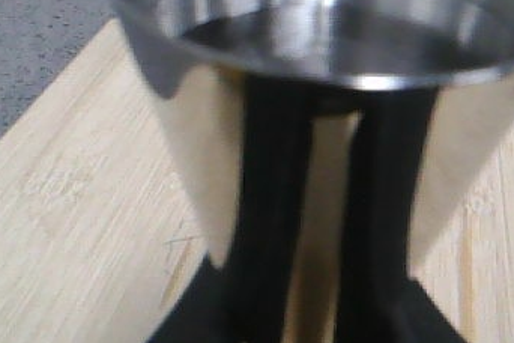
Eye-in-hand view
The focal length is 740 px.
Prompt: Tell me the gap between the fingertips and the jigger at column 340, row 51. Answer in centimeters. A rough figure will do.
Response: My estimate: 4 cm.

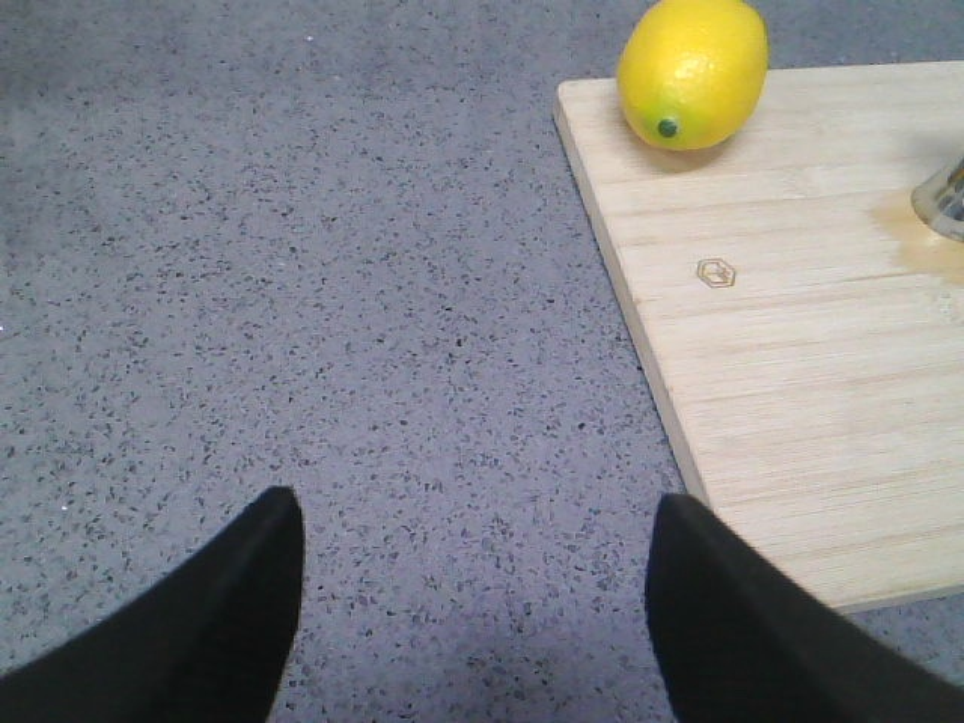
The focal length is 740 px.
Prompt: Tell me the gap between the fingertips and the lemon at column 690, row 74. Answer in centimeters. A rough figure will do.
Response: My estimate: 27 cm.

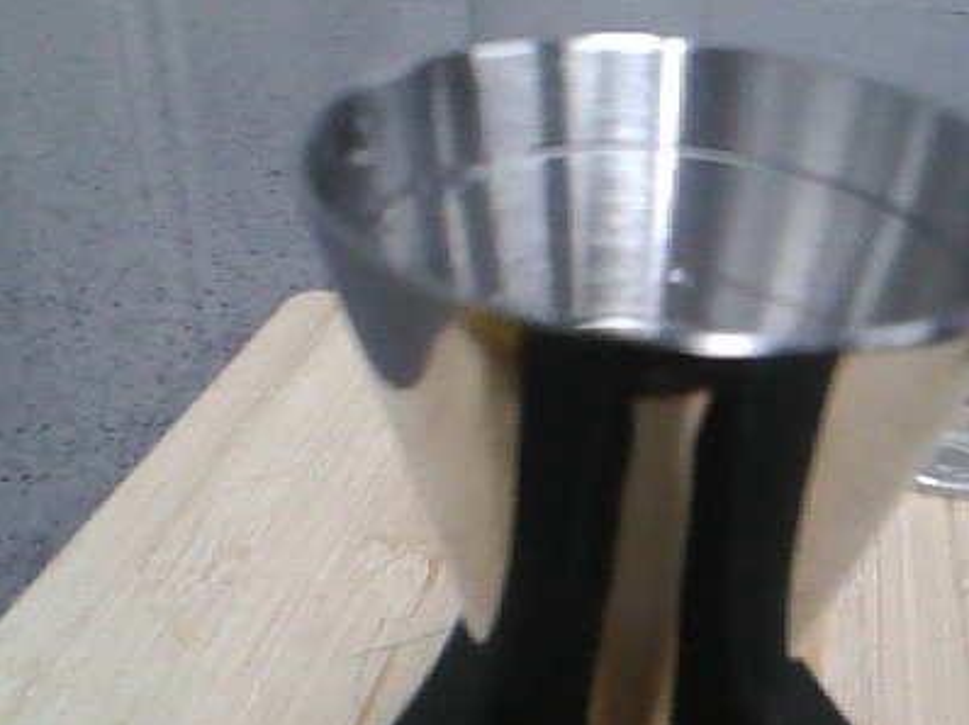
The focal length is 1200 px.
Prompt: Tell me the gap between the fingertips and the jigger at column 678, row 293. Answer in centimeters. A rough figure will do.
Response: My estimate: 4 cm.

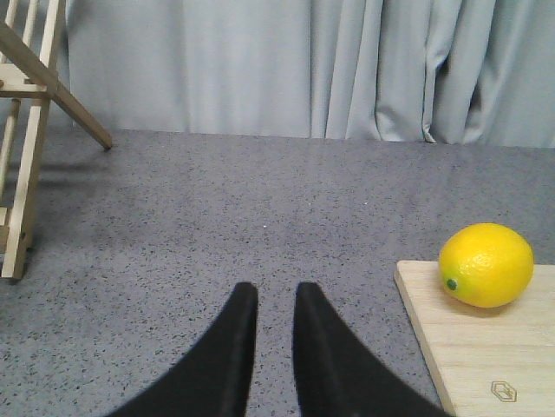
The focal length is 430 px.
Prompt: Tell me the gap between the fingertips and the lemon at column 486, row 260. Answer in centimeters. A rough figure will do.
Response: My estimate: 27 cm.

